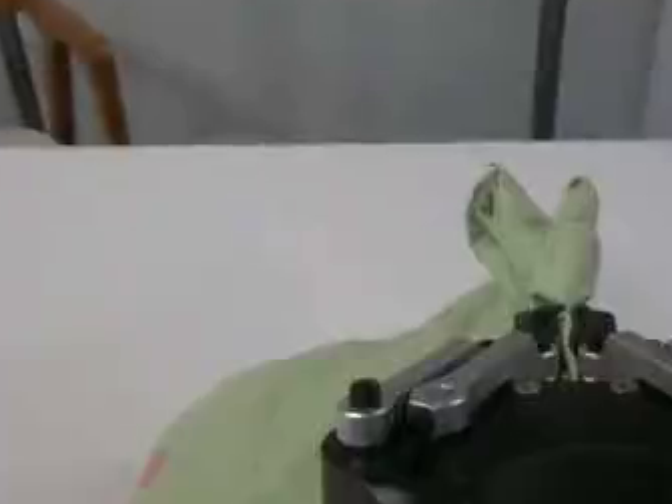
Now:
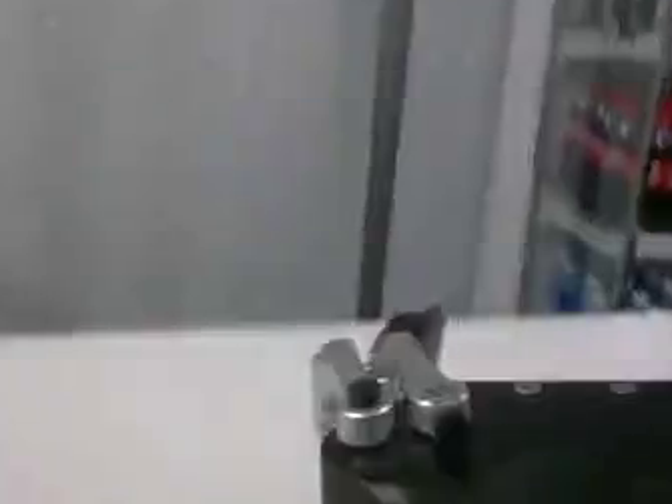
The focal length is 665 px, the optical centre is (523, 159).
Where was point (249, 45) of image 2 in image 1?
out of view
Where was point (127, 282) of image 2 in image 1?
[332, 105]
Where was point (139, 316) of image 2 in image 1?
[344, 135]
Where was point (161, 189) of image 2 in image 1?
[354, 19]
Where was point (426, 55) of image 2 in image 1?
out of view
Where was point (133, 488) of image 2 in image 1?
[468, 273]
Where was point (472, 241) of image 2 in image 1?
[642, 67]
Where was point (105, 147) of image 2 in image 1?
out of view
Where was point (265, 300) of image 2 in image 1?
[450, 122]
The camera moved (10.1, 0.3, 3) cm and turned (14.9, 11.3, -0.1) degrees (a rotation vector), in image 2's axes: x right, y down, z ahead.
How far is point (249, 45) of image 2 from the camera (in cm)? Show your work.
Match in image 1: out of view, so can't triangulate
Depth: about 147.1 cm
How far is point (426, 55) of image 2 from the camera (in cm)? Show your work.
Match in image 1: out of view, so can't triangulate
Depth: about 161.7 cm
